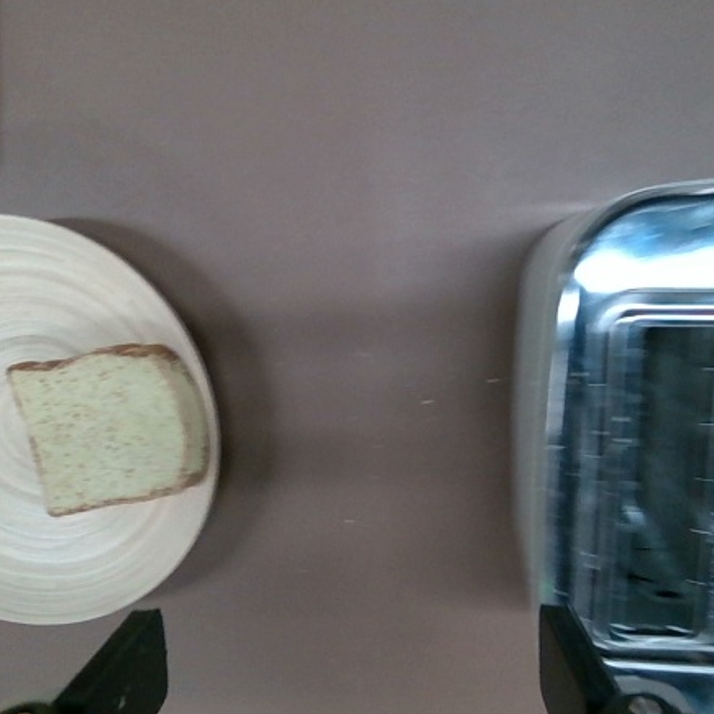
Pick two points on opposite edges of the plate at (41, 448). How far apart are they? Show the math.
Actual span ~ 30.1 cm
Endpoints: (41, 222), (41, 622)
Span in pixels = 622 - 222 = 400 px
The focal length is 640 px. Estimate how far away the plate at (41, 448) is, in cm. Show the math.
Depth = focal length * actual span / span in pixels = 640 * 30.1 / 400 = 48.2 cm
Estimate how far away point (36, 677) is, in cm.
54.2
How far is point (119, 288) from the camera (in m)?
0.433
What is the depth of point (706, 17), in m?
0.393
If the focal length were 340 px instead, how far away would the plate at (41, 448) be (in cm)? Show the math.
Depth = focal length * actual span / span in pixels = 340 * 30.1 / 400 = 25.6 cm
